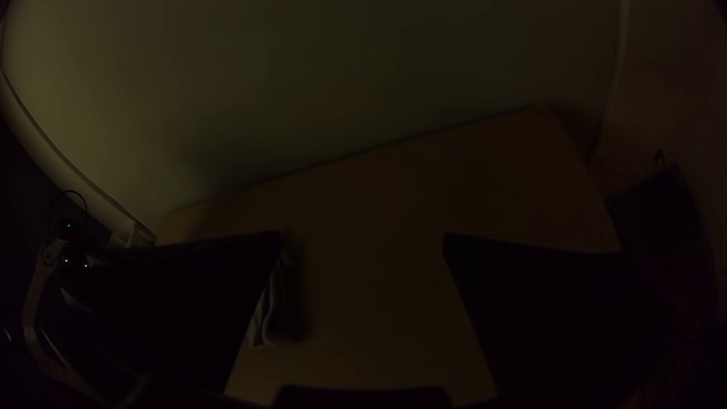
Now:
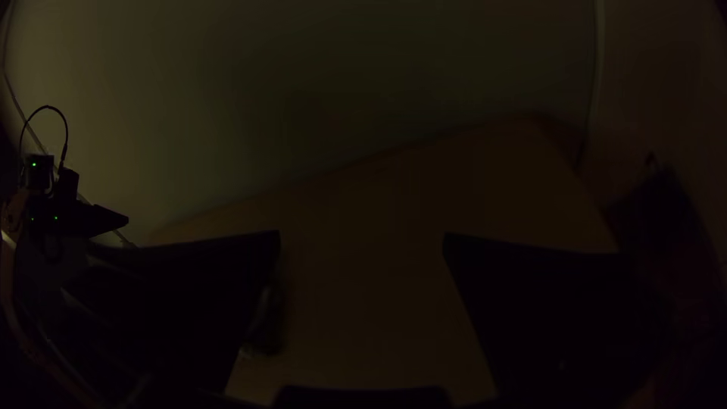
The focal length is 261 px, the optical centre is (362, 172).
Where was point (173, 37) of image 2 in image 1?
[184, 23]
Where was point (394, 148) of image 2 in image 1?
[415, 136]
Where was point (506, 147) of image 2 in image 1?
[526, 143]
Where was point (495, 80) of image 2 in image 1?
[519, 74]
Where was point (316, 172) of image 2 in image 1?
[336, 156]
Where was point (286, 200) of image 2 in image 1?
[306, 185]
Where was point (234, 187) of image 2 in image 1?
[251, 170]
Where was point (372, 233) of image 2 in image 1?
[396, 224]
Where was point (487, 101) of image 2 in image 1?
[509, 93]
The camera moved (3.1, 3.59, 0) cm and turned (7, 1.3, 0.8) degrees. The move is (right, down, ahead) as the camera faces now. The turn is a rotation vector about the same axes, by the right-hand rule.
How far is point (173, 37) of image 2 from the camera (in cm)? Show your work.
Same point in image 1: (184, 23)
Lens distortion: too large to triangulate
Depth by eye ≈ 33.2 cm
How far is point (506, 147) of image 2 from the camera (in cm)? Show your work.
Same point in image 1: (526, 143)
Lens distortion: too large to triangulate
Depth by eye ≈ 40.2 cm
